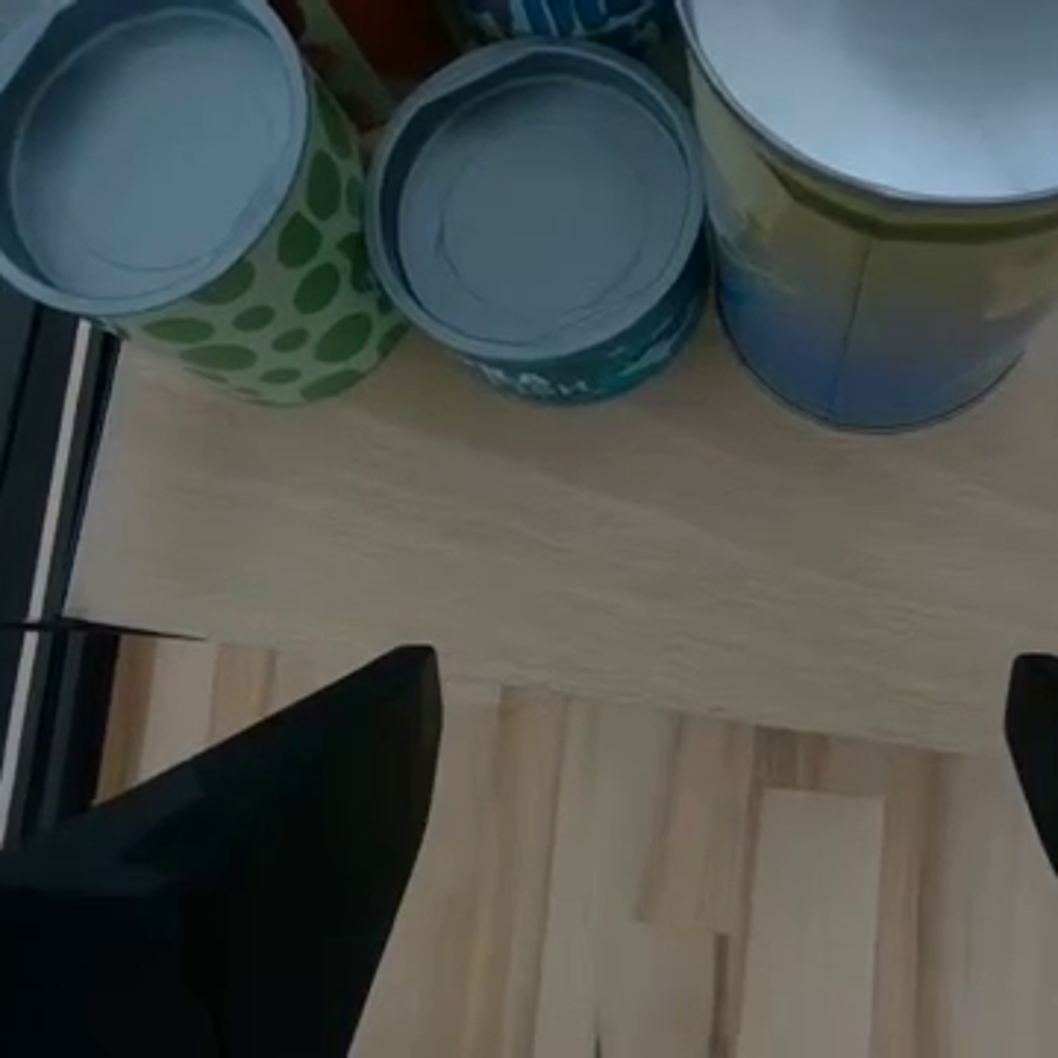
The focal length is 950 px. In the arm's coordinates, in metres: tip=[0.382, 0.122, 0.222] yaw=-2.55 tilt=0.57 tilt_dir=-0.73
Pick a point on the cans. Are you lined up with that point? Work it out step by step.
Cans: pixel (542, 204)
Where the gripper would land: (778, 715)
Offset right in the picture ≈ -0.040 m
Offset up in the picture ≈ 0.096 m
Picture right, in the arm's axes = (cos(yaw), sin(yaw)) = (cos(-2.55), sin(-2.55)) = (-0.830, -0.558)
Picture up, in the arm's axes = (-sin(yaw), cos(yaw)) = (0.558, -0.830)
Move = offset right × picture right + offset up × picture up = -0.040 × (-0.830, -0.558) + 0.096 × (0.558, -0.830) = (0.087, -0.057) m
Target = tip + move = (0.382, 0.122) + (0.087, -0.057) = (0.469, 0.065) m
Length of the move = √(0.087² + (-0.057)²) = 0.104 m
Lined up (within 0.02 m)? 0.104 ≥ 0.02, so no
